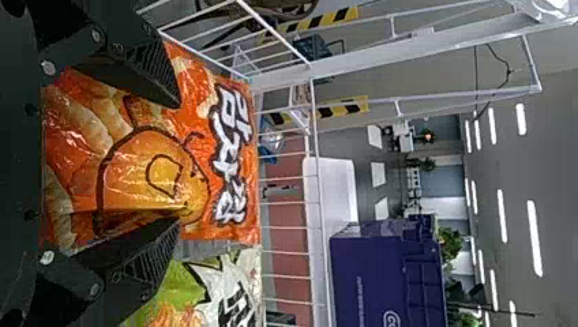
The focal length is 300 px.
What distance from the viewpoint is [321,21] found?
6.836 ft

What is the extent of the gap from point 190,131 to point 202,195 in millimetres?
44

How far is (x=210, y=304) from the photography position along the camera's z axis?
0.755 feet

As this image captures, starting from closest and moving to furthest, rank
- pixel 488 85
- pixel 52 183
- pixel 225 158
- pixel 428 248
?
pixel 52 183 → pixel 225 158 → pixel 428 248 → pixel 488 85

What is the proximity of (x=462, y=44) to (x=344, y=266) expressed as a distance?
0.809m

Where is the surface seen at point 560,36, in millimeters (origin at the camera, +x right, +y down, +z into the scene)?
(1392, -647, 1501)

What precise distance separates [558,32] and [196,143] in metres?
2.059

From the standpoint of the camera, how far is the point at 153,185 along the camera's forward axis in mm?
167

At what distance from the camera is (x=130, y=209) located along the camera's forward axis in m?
0.158

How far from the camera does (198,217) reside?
20.5cm

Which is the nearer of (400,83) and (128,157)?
(128,157)

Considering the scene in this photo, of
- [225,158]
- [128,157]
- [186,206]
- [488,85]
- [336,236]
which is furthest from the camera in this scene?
[488,85]

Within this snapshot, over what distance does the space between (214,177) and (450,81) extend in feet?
6.161

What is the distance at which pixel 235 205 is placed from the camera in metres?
0.244

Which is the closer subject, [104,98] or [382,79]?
[104,98]

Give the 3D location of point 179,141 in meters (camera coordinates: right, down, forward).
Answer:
(-0.068, -0.013, 0.182)

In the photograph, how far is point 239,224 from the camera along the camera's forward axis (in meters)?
0.263

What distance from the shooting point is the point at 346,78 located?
6.593 feet

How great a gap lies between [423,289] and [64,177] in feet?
3.012

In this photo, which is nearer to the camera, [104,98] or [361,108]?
[104,98]

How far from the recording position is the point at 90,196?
0.138 metres

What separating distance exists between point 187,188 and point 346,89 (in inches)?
77.22

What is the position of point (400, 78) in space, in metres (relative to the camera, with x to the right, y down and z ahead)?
(0.697, -0.528, 1.848)
